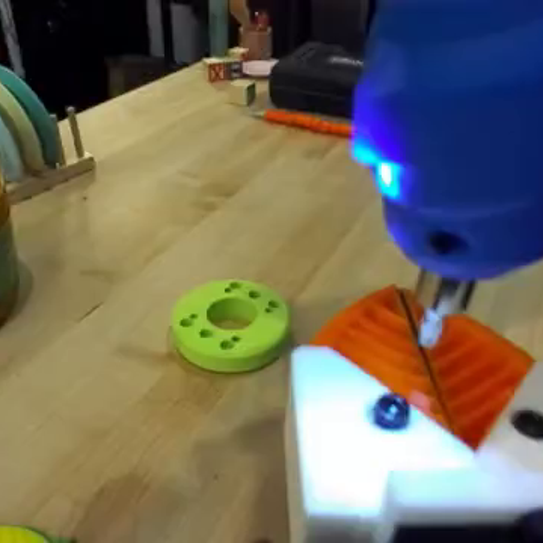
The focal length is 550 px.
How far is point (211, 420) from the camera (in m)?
0.357
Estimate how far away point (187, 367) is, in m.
0.395
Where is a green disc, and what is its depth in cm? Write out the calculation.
Pixel: (231, 314)
Endpoints: (171, 325), (288, 325)
Size in pixels = 288 - 171 = 117 px
Physical size: about 8.6 cm
Distance from the camera = focal length * physical size / size in pixels = 550 * 8.6 / 117 = 40.4 cm
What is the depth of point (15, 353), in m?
0.402
